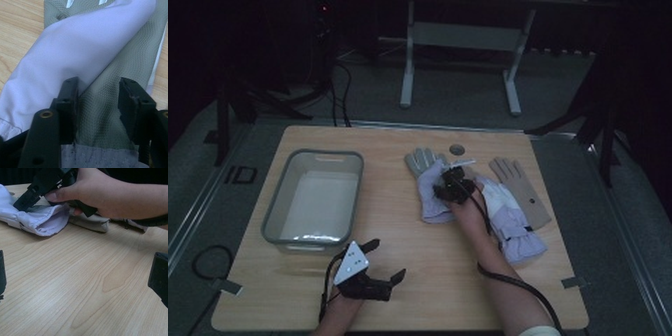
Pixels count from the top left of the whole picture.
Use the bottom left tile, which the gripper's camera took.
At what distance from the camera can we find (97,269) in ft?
0.691

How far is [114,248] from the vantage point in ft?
0.867

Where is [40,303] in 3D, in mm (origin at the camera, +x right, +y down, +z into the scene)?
(-43, 51, 147)

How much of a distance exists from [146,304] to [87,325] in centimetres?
7.4

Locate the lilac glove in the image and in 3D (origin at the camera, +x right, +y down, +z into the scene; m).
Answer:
(20, 213), at (-0.107, -0.064, 0.242)

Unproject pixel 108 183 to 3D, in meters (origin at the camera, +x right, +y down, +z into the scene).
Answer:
(0.036, -0.104, 0.239)

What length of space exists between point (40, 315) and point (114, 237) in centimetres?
20.9

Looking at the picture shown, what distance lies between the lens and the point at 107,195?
23.9 cm

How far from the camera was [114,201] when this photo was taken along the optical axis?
242 millimetres

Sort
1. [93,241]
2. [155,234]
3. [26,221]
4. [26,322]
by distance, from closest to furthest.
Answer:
[26,322]
[26,221]
[93,241]
[155,234]

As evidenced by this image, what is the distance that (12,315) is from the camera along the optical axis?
5.09 inches

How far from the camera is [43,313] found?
0.138m

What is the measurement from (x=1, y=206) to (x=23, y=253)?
11.4cm

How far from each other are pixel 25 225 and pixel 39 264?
0.259 feet

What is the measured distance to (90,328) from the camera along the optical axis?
137 mm

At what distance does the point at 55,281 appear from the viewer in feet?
0.574

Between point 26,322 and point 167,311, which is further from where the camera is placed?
point 167,311

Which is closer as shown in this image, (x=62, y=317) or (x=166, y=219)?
(x=62, y=317)
